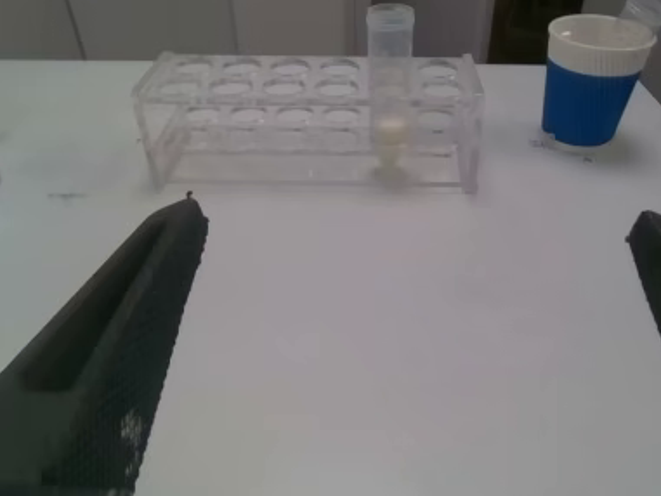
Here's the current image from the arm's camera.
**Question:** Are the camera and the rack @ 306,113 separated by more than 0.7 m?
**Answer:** no

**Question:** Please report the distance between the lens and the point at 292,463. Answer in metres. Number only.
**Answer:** 0.252

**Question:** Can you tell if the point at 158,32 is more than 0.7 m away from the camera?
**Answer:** yes

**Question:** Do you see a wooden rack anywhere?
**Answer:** no

